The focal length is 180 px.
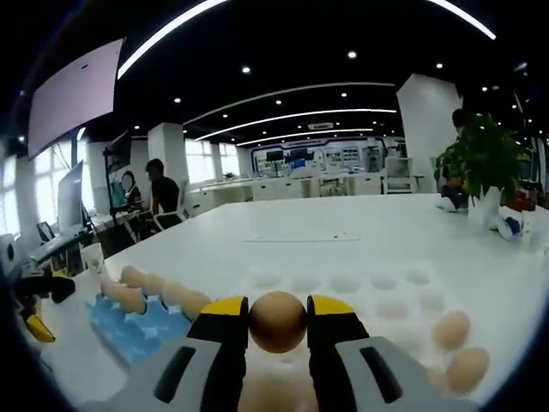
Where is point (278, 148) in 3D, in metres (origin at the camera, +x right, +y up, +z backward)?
(0.029, 2.074, -5.625)

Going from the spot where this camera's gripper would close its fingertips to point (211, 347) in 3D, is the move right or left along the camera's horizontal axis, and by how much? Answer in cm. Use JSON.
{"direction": "left", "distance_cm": 3.6}

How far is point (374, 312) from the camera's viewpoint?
150 millimetres

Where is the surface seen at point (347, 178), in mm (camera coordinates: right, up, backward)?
(1088, 539, -2623)

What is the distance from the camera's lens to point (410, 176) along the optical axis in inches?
86.22

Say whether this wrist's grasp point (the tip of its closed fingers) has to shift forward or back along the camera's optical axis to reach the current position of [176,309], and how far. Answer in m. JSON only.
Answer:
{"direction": "forward", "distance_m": 0.044}

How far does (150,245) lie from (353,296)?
618 millimetres

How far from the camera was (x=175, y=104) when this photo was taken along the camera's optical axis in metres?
3.016

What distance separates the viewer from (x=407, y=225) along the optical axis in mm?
429

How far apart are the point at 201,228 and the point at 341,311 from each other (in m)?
0.663

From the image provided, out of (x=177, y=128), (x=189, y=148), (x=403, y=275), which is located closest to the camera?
(x=403, y=275)

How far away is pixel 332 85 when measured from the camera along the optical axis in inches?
120.93

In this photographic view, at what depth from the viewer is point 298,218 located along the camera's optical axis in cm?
64.0

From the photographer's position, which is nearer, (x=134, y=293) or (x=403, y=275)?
(x=134, y=293)

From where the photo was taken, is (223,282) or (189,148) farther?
(189,148)

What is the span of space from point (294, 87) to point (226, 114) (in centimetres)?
211.4

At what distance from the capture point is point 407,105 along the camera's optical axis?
240.8 cm

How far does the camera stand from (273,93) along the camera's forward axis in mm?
3435

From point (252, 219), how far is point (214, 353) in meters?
0.660

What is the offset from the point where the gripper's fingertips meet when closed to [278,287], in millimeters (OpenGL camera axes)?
(-10, -42, -97)

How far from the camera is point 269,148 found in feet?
18.545

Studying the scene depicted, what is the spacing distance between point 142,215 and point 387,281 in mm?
2585

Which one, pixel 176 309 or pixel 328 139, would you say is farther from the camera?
pixel 328 139

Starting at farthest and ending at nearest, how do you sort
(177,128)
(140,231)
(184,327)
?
(177,128) → (140,231) → (184,327)

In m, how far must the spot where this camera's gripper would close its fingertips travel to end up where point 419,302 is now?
0.158

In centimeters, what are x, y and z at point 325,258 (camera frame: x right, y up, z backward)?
(9.4, -9.0, -34.0)

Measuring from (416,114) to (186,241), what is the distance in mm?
3826
